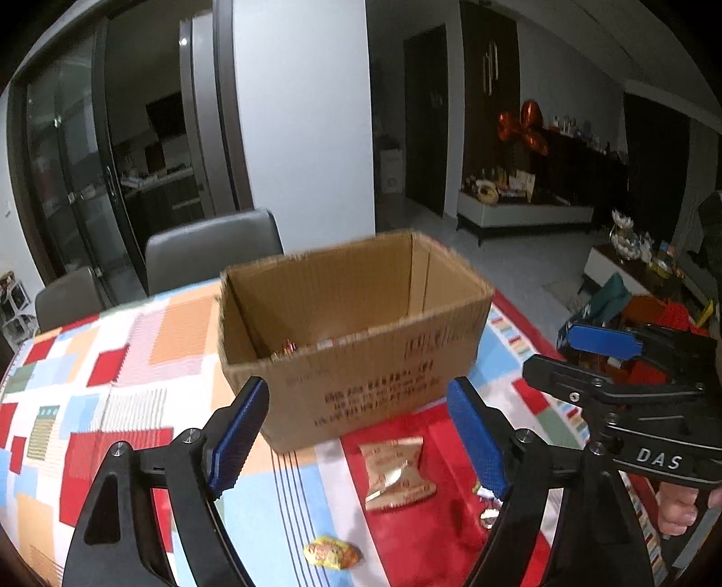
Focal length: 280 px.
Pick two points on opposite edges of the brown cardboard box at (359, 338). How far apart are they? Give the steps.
True span ~ 19.6 cm
Opposite edges: (338, 246), (379, 420)
Apparent span = sqrt((379 - 338)**2 + (420 - 246)**2) = 179 px
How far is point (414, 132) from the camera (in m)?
2.728
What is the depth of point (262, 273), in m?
0.289
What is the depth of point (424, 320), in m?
0.205
